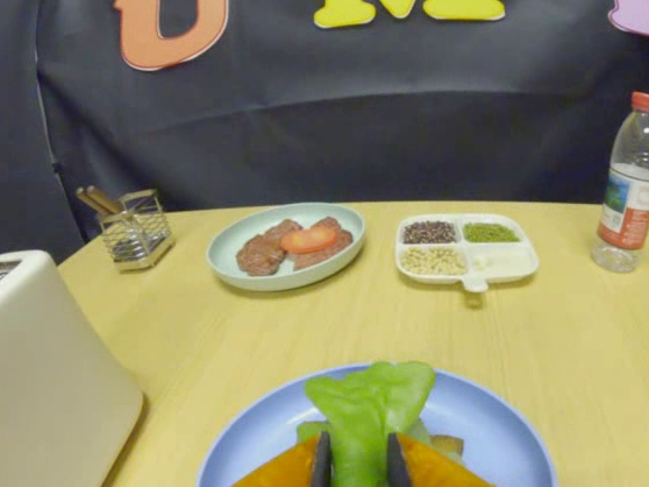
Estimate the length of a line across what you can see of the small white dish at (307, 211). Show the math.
Physical size ~ 20.6 cm
Opposite edges: (208, 262), (364, 231)
Size in pixels = sqrt((364 - 208)**2 + (262 - 231)**2) = 159 px
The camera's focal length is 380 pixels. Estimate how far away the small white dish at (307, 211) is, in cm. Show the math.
Depth = focal length * physical size / size in pixels = 380 * 20.6 / 159 = 49.2 cm
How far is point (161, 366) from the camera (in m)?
0.289
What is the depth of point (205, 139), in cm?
68.4
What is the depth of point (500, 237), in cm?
45.1
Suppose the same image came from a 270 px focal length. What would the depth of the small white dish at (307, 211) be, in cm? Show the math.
Depth = focal length * physical size / size in pixels = 270 * 20.6 / 159 = 35.0 cm
